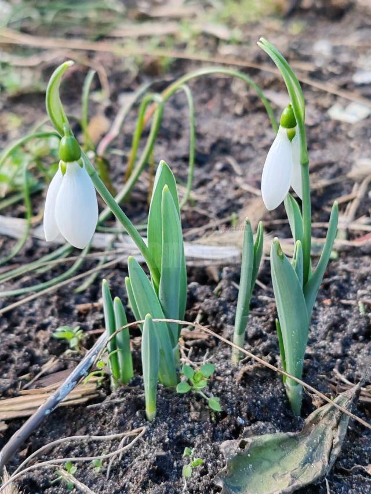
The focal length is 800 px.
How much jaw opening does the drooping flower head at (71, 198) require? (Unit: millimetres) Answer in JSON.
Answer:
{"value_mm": 14}
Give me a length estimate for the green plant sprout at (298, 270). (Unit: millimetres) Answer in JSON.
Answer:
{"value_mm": 110}
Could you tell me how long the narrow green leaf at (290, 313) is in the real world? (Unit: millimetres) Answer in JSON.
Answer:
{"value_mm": 53}
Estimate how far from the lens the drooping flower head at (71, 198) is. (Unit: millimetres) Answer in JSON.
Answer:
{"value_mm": 215}
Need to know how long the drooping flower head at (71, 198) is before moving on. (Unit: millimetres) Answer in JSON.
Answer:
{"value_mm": 31}
